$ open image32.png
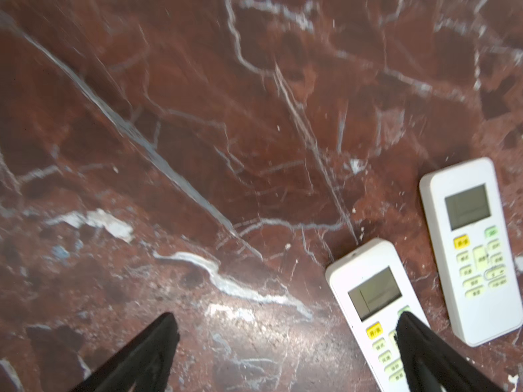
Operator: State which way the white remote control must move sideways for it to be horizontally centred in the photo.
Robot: left
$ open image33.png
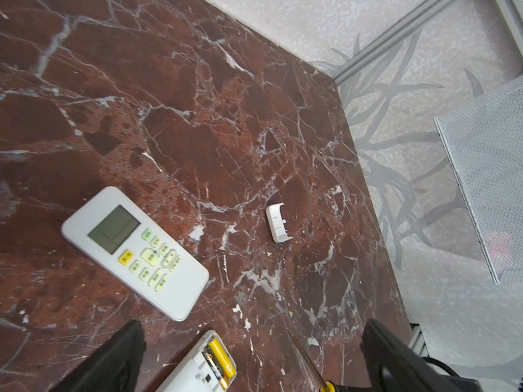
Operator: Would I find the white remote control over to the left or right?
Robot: left
